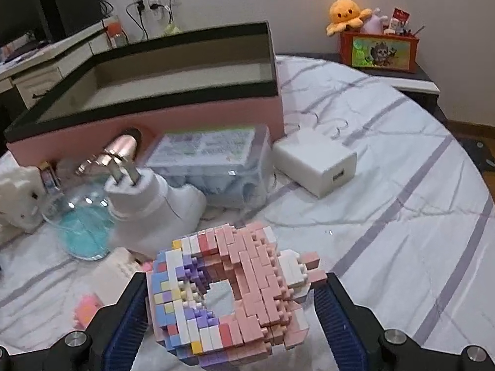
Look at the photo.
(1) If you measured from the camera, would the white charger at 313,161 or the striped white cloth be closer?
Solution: the striped white cloth
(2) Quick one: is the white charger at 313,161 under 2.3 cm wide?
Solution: nope
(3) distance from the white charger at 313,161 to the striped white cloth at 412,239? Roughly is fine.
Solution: 8 cm
